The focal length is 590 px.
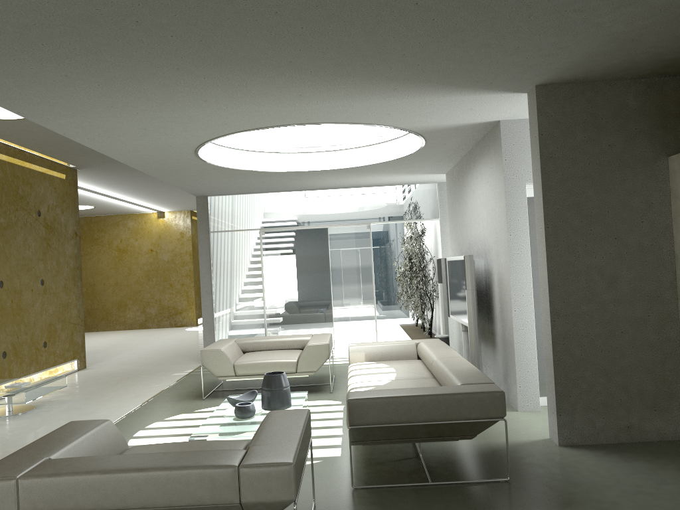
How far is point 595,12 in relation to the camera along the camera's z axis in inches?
124

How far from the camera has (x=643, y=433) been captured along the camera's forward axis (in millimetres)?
4363

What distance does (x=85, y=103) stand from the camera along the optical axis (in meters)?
4.24

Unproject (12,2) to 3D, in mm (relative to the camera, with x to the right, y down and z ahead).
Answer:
(-1489, -1148, 2682)

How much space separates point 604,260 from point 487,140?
206cm

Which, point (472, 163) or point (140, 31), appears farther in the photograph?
point (472, 163)

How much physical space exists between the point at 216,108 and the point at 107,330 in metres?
13.8

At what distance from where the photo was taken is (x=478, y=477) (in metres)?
3.84

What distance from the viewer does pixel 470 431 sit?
385 centimetres

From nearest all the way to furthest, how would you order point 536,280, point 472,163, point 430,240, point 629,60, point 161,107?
1. point 629,60
2. point 161,107
3. point 536,280
4. point 472,163
5. point 430,240

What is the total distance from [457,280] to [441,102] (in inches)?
107

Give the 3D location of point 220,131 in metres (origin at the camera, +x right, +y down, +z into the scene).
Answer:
(-1.08, -1.11, 5.29)

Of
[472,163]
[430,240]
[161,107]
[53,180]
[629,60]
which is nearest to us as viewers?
[629,60]

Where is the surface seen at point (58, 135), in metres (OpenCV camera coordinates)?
(-3.59, -1.52, 7.51)

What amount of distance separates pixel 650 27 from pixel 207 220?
7.30 meters

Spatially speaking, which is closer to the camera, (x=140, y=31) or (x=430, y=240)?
(x=140, y=31)

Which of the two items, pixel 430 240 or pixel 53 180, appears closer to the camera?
pixel 53 180

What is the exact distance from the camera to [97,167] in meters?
9.75

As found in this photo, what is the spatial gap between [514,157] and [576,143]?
1.06m

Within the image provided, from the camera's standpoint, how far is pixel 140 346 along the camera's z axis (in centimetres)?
1236

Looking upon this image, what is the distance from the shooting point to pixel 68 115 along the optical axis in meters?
4.54

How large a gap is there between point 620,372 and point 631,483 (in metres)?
1.00

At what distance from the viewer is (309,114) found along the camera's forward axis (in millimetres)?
4895
